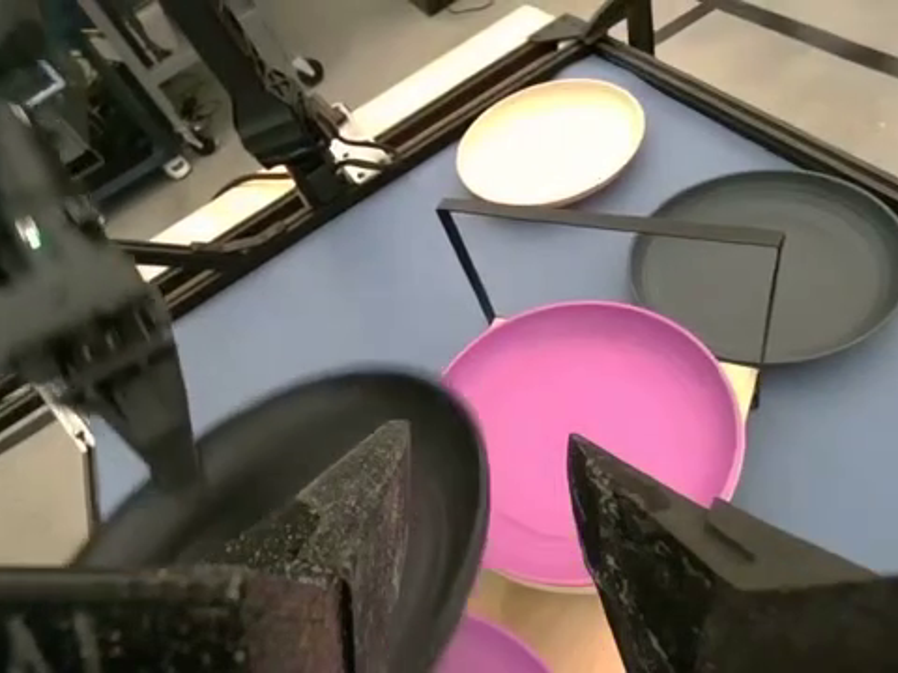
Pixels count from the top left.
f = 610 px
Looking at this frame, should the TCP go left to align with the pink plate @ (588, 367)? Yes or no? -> No.
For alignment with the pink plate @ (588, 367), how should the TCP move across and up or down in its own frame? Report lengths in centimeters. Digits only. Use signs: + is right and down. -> [+10.2, +10.6]
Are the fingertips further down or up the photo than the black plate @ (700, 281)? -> Down.
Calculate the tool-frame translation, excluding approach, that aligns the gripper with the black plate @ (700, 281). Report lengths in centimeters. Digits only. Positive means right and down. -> [+21.5, +7.2]
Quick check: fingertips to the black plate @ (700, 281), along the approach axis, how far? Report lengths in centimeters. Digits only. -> 37.8
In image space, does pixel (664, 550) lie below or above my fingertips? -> Below.
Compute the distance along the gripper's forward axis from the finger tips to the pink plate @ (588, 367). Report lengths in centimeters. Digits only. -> 28.2
